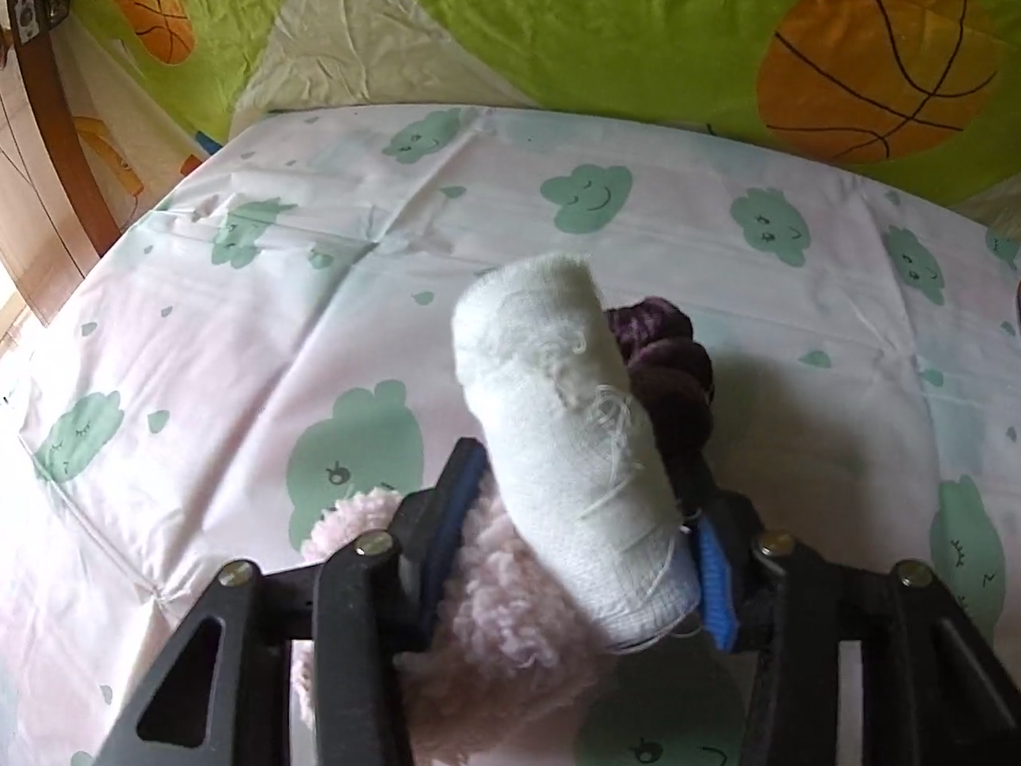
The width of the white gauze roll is 3.1 cm.
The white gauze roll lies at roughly 8.3 cm from the camera.
